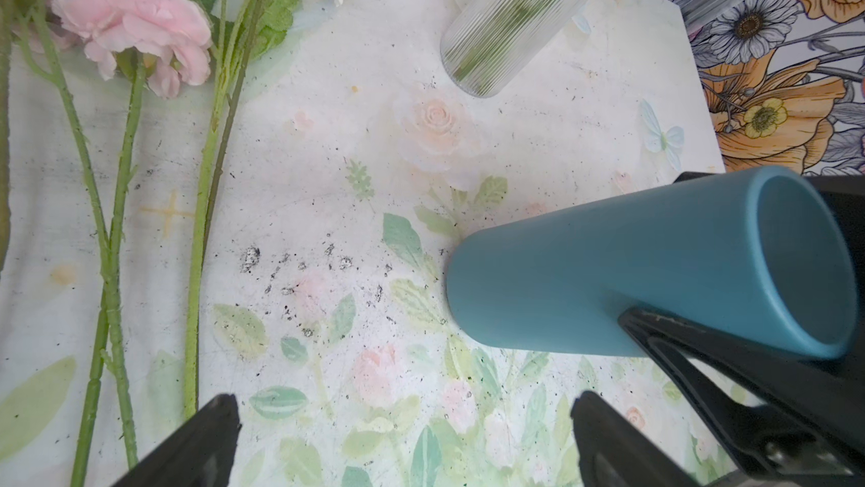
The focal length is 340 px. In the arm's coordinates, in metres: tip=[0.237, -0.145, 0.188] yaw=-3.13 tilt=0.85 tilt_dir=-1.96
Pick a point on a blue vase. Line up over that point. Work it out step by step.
Blue vase: at (619, 268)
Going straight down, the gripper lands at: (303, 366)
Offset right in the image ≈ 0.123 m
Offset up in the image ≈ 0.048 m
Image right, in the arm's axes = (cos(yaw), sin(yaw)) = (cos(-3.13), sin(-3.13)) = (-1.000, -0.012)
Image up, in the arm's axes = (-sin(yaw), cos(yaw)) = (0.012, -1.000)
Move = offset right * image right + offset up * image up = 0.123 * (-1.000, -0.012) + 0.048 * (0.012, -1.000) = (-0.122, -0.049) m
New position = tip + move = (0.237, -0.145) + (-0.122, -0.049) = (0.115, -0.194) m
Length of the move = sqrt((-0.122)^2 + (-0.049)^2) = 0.131 m
Lined up to begin with (within 0.02 m)? 0.131 >= 0.02, so no
